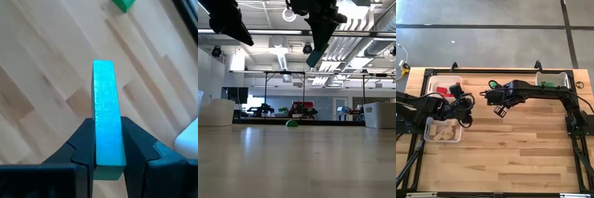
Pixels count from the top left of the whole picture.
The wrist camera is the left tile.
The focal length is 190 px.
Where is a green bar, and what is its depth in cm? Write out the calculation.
Location: (108, 110)
Opposite edges: (93, 120), (121, 119)
Span in the image = √((121 − 93)² + (120 − 119)²) = 28 px
Real span ≈ 1.4 cm
Distance from the camera = focal length × real span ÷ span in the image = 190 × 1.4 ÷ 28 = 9.5 cm
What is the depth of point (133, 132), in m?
0.085
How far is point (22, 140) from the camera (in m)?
0.291
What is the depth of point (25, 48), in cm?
28.8
